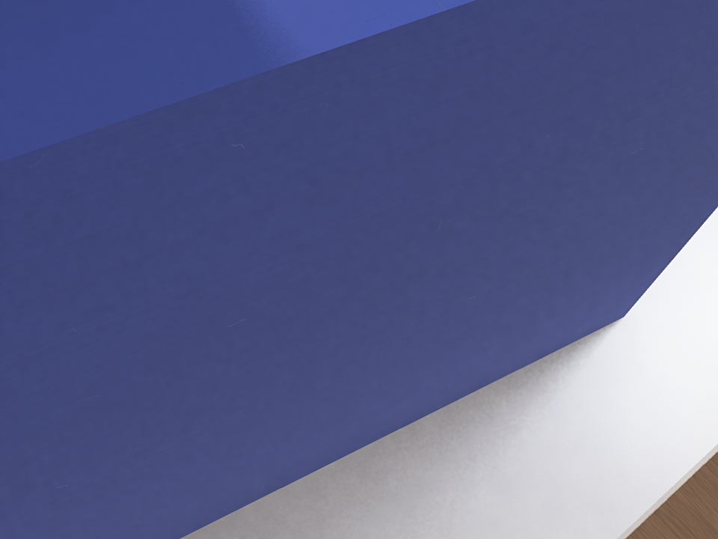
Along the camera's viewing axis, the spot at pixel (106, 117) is 41.7 cm out.
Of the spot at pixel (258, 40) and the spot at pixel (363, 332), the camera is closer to the spot at pixel (258, 40).
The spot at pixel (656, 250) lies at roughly 79.6 cm from the camera.
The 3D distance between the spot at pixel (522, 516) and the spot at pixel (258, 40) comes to 37.8 cm.
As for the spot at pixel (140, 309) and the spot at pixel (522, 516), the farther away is the spot at pixel (522, 516).
